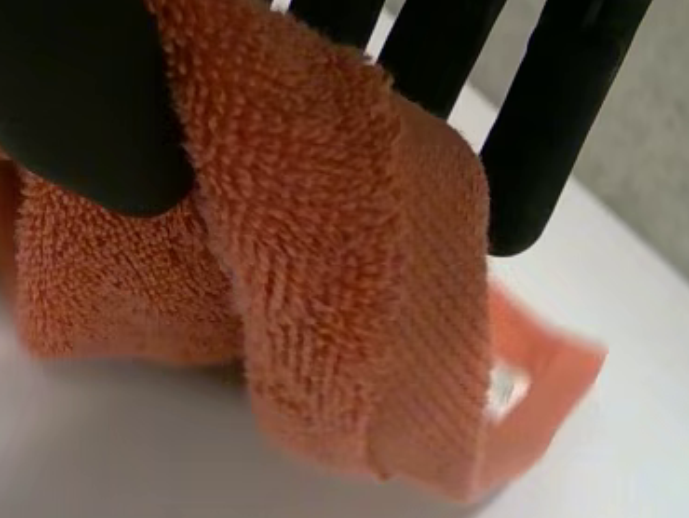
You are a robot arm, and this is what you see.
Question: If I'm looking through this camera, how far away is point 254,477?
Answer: roughly 7.1 in

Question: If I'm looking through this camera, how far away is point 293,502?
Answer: roughly 7.2 in

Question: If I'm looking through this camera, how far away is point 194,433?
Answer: roughly 6.9 in

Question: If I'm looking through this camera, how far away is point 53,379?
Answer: roughly 6.5 in

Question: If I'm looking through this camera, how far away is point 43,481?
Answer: roughly 5.8 in

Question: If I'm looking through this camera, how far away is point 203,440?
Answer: roughly 7.0 in

